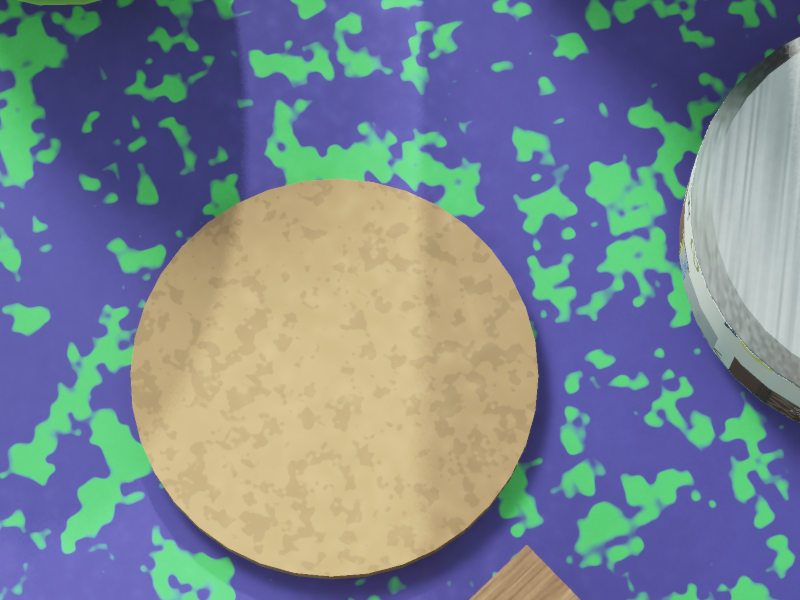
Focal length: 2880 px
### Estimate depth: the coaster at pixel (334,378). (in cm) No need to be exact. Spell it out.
Sixty-one centimetres.

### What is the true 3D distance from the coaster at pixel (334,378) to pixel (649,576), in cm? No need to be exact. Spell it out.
Eight centimetres.

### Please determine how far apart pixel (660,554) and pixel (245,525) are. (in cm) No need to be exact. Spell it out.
Nine centimetres.

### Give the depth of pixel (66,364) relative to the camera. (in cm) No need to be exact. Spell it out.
Sixty-one centimetres.

